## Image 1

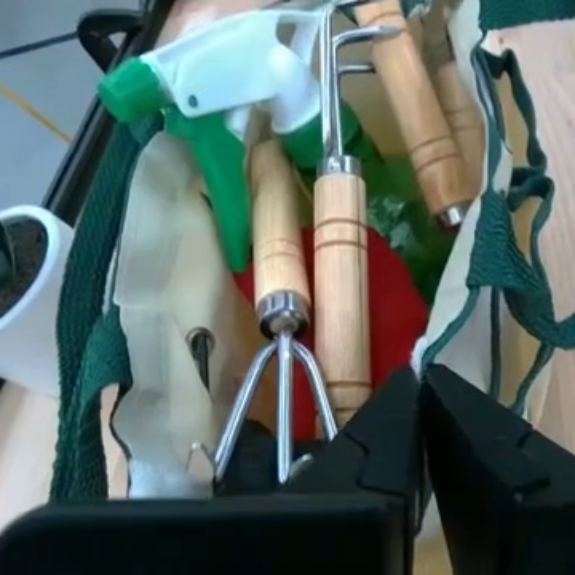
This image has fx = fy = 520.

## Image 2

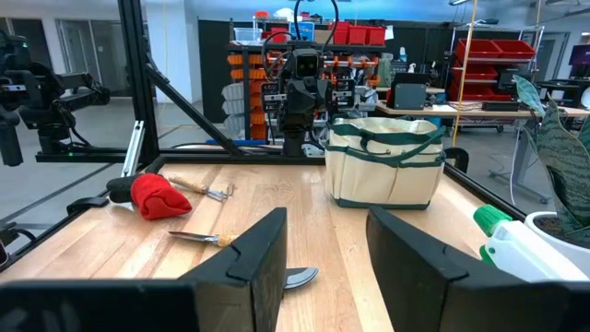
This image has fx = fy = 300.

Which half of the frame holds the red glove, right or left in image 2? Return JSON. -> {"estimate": "left"}
